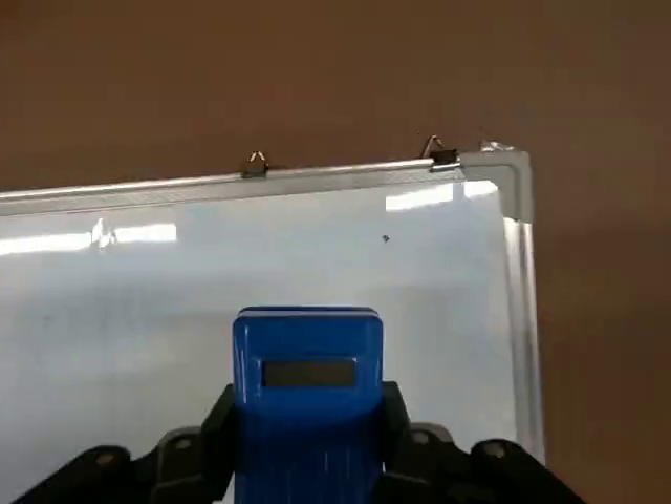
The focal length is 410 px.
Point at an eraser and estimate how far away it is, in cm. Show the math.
Pixel: (306, 391)
Edges: (235, 405), (382, 405)
Span in pixels = 382 - 235 = 147 px
Actual span ≈ 4.7 cm
Distance from the camera = focal length * actual span / span in pixels = 410 * 4.7 / 147 = 13.1 cm
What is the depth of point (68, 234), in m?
0.254
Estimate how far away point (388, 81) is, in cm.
26.6
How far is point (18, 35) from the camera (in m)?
0.261
